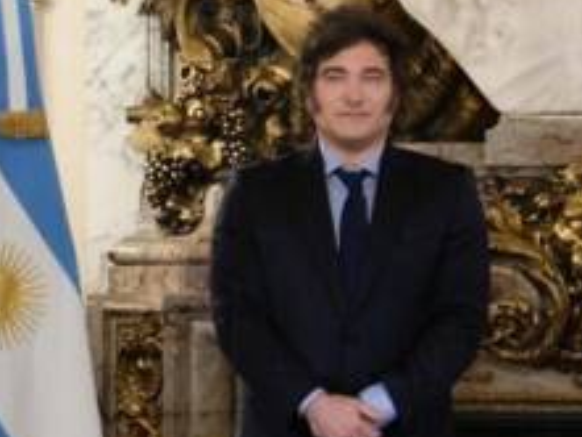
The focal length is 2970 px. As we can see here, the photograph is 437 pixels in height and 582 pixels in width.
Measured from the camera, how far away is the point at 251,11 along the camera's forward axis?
6494 millimetres

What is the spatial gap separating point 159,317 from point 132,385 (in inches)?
6.4

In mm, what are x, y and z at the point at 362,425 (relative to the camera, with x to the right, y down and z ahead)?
(116, 339, 4876)

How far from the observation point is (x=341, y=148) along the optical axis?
5053 millimetres

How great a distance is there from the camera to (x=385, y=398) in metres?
4.92

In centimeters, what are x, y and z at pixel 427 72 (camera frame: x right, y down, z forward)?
(29, -31, 637)

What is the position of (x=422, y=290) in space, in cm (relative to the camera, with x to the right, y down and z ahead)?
(22, 12, 504)

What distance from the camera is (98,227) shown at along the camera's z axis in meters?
6.55

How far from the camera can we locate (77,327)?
19.8 feet

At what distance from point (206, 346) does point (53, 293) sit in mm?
389

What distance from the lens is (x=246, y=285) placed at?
5.08m

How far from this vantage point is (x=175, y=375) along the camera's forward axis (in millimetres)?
6263

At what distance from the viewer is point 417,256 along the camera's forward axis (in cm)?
502

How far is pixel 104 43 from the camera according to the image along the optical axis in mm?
6541
